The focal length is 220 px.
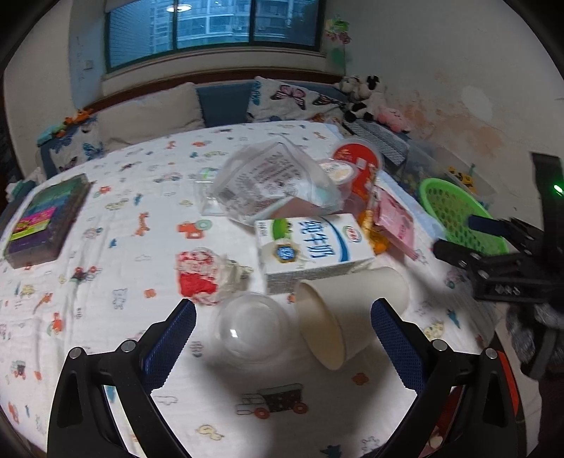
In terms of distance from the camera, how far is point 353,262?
0.629ft

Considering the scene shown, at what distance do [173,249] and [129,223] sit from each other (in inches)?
4.09

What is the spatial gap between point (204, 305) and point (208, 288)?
0.040 meters

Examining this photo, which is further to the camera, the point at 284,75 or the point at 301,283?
the point at 284,75

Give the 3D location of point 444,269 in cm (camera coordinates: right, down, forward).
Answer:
(22.8, 4.1, 23.9)

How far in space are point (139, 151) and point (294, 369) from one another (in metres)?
0.559

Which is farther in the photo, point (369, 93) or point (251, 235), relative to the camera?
point (369, 93)

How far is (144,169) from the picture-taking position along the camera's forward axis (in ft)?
1.181

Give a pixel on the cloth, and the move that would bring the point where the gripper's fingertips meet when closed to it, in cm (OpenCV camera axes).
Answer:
(116, 247), offset (-22.1, -2.5, 10.0)

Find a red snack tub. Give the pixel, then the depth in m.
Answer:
(356, 159), 0.274 m

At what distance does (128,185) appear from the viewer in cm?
32.5

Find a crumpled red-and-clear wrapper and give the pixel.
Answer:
(203, 277)

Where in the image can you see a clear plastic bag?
(268, 183)

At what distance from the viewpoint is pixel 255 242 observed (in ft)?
0.825

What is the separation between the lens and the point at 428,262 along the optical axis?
0.246 m

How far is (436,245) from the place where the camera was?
0.508 feet

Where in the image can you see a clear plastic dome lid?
[252,329]

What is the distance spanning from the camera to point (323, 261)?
187 mm

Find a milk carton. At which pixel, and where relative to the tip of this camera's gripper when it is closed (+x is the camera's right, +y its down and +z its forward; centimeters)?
(312, 250), offset (2.8, -2.5, 6.4)

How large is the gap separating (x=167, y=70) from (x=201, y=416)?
2.057m

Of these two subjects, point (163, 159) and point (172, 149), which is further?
point (172, 149)

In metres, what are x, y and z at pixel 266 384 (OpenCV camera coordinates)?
(-0.012, 0.118, 0.149)

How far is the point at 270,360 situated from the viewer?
16.4cm
